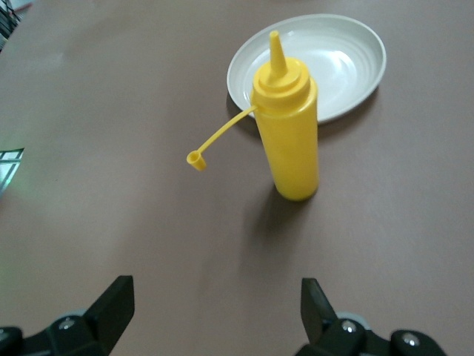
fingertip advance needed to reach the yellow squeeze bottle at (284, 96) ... 0.9 inches
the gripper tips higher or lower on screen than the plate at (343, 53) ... lower
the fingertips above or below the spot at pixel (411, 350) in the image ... above
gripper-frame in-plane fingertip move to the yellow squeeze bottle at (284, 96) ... 1.5 inches right / 4.3 inches up
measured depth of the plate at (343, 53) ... 15.0 inches
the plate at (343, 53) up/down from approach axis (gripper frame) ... 7.9 inches up
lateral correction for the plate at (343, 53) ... 6.0 inches right
